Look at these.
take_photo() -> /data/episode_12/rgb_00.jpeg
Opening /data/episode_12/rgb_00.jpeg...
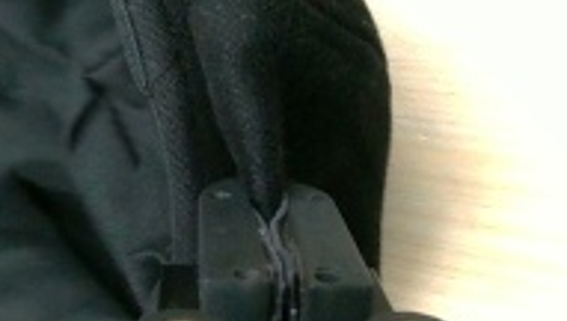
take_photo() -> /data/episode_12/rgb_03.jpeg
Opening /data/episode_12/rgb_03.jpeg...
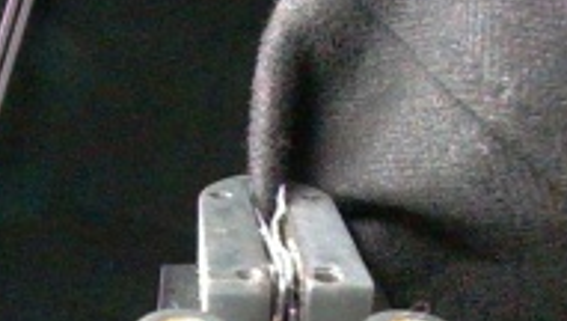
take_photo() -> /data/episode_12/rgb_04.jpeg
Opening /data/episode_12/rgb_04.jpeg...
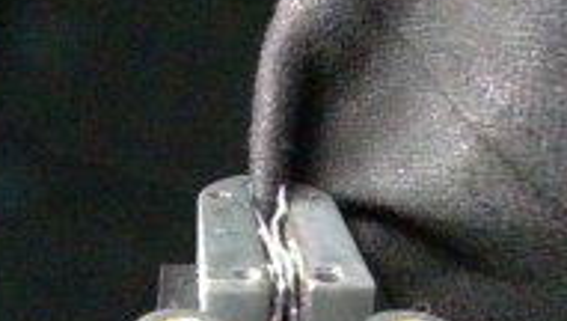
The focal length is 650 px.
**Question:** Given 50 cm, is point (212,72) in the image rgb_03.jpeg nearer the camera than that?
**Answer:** No

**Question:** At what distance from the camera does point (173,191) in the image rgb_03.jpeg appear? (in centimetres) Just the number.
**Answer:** 115.3

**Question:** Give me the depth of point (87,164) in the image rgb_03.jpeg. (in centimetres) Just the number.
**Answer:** 108.8

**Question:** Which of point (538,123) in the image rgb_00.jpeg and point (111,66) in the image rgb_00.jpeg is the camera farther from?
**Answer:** point (111,66) in the image rgb_00.jpeg

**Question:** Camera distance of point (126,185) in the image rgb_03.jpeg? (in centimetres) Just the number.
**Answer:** 111.9

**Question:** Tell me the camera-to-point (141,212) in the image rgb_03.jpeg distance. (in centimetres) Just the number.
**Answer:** 113.9

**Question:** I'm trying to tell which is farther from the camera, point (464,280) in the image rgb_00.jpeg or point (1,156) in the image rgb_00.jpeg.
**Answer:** point (1,156) in the image rgb_00.jpeg

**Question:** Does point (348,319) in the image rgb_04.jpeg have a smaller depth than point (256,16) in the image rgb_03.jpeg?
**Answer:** Yes

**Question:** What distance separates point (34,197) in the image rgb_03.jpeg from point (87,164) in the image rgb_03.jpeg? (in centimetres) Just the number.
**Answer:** 10.7

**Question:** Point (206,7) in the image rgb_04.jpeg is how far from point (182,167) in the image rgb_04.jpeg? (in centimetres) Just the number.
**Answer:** 27.4

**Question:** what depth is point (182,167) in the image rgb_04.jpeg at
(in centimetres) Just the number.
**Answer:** 112.1

